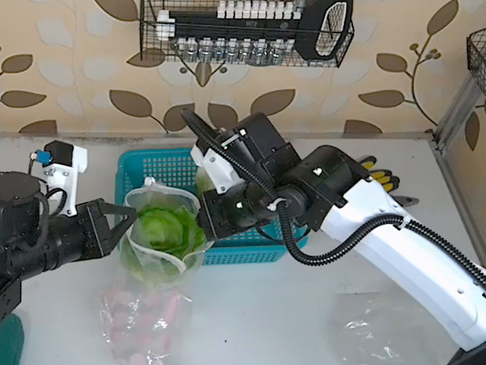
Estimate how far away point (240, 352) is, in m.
0.912
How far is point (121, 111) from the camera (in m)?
1.219
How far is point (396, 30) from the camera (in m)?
1.045
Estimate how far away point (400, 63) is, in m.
1.101
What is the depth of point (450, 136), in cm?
122.2
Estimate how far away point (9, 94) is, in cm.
118.3
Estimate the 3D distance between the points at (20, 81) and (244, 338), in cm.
73.2
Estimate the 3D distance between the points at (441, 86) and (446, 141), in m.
0.159
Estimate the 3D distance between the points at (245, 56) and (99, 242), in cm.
48.8
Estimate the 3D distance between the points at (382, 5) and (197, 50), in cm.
40.8
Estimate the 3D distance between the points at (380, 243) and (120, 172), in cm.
62.7
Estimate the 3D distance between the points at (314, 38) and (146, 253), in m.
0.485
